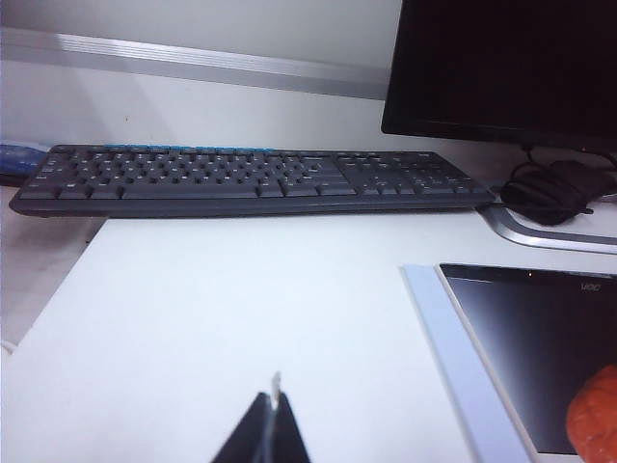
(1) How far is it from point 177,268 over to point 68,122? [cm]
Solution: 35.7 cm
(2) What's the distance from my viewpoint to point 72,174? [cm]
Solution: 39.3 cm
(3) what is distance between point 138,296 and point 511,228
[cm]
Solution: 34.1 cm
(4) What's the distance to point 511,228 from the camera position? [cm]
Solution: 42.9 cm
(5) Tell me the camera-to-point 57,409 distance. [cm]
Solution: 21.0 cm
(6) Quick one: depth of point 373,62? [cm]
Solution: 55.0 cm
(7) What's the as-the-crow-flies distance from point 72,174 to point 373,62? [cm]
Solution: 36.6 cm
